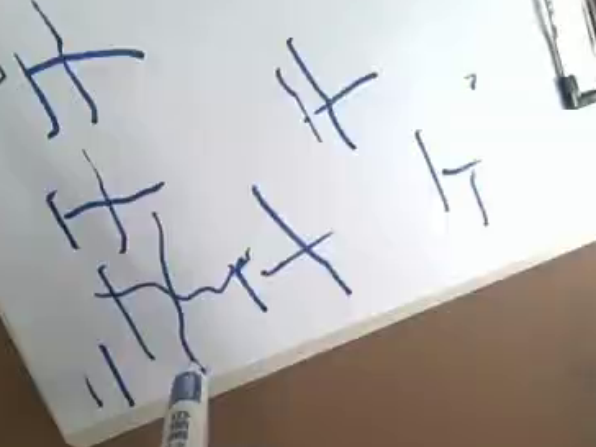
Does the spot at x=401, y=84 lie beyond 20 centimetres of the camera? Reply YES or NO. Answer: YES
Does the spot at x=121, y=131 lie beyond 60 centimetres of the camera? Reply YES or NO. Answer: NO
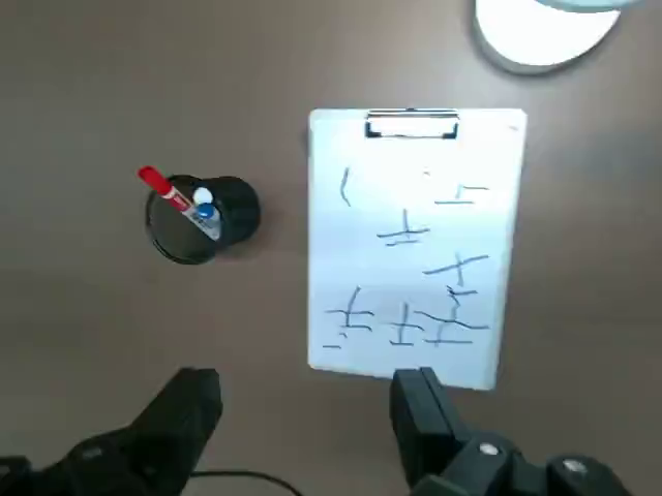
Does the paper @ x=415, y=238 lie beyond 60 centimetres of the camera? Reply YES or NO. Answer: NO
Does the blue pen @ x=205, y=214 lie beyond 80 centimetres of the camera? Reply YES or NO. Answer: NO
